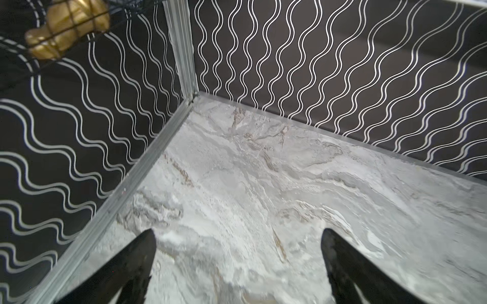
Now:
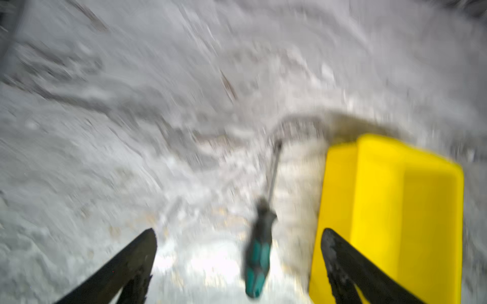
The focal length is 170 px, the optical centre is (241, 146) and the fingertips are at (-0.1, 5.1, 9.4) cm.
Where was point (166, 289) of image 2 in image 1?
out of view
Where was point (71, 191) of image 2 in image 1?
out of view
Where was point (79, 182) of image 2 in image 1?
out of view
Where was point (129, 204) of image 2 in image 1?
out of view
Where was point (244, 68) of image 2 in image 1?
[293, 227]
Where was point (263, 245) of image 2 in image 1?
out of view
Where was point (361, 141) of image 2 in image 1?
out of view
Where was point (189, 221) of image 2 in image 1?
out of view
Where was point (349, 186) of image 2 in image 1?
out of view
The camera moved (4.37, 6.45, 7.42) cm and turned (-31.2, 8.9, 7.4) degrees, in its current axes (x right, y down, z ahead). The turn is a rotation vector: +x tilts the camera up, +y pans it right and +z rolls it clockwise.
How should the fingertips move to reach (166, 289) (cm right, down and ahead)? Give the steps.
Match in image 1: out of view, so can't triangulate
Depth ≈ 22.7 cm
Right of the camera ≈ -10.0 cm
Down from the camera ≈ 17.9 cm
Offset = (right, down, depth) - fingertips = (-10.0, 17.9, 22.7) - (-0.1, 5.1, 9.4) = (-9.9, 12.8, 13.3) cm
Between the fingers? no
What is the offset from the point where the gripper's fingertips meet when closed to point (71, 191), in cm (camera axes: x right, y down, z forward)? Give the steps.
Match in image 1: out of view, so can't triangulate
Depth ≈ 21.9 cm
Right of the camera ≈ -21.9 cm
Down from the camera ≈ 5.5 cm
Offset = (right, down, depth) - fingertips = (-21.9, 5.5, 21.9) - (-0.1, 5.1, 9.4) = (-21.8, 0.4, 12.5) cm
Between the fingers? no
